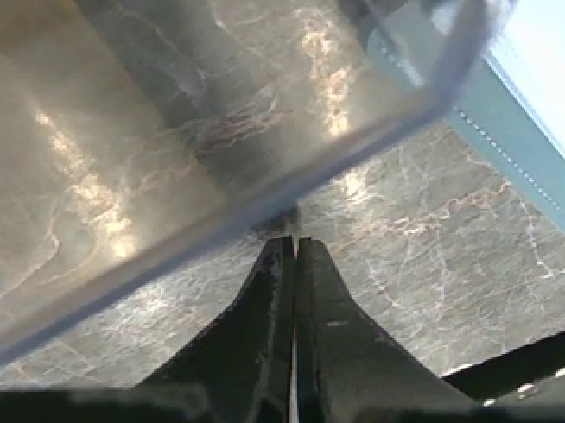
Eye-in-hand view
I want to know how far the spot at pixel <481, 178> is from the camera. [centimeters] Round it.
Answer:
Close to 16 centimeters.
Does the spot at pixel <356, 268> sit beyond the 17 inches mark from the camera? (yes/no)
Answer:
No
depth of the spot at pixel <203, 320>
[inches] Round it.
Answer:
The depth is 7 inches.
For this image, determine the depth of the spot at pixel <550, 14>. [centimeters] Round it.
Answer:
Close to 12 centimeters.
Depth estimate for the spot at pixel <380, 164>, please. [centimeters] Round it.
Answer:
Roughly 14 centimeters from the viewpoint.
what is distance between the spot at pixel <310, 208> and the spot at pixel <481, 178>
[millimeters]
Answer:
That's roughly 39 millimeters.
